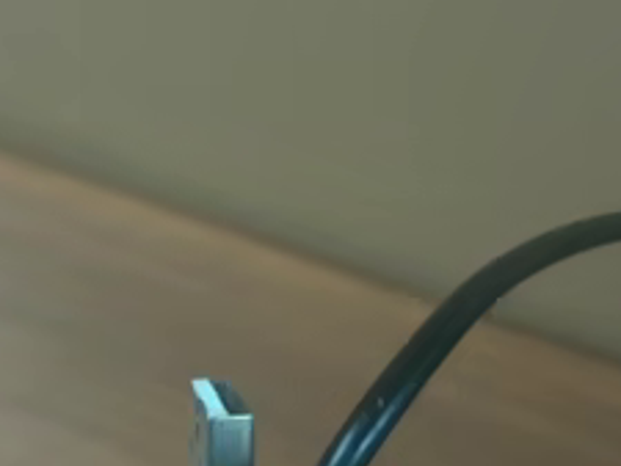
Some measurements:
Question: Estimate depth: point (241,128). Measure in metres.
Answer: ~0.437 metres

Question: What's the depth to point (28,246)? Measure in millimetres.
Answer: ~447 millimetres

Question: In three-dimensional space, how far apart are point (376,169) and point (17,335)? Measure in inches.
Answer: ~7.4 inches

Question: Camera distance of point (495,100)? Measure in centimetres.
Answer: ~38.6 centimetres

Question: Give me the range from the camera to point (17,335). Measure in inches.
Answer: ~16.3 inches

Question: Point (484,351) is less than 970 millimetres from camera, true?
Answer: yes

